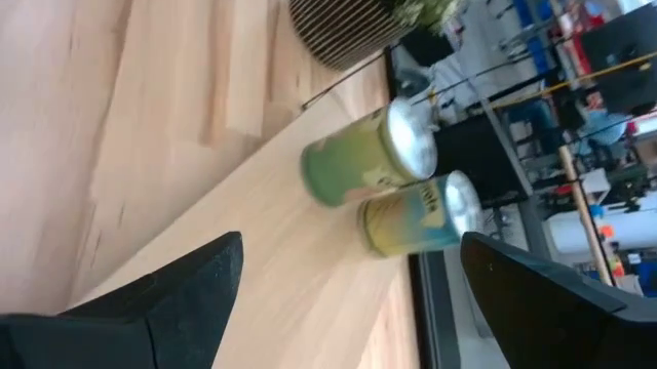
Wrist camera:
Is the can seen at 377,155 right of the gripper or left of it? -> right
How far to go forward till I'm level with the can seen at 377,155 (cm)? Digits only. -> 14.5
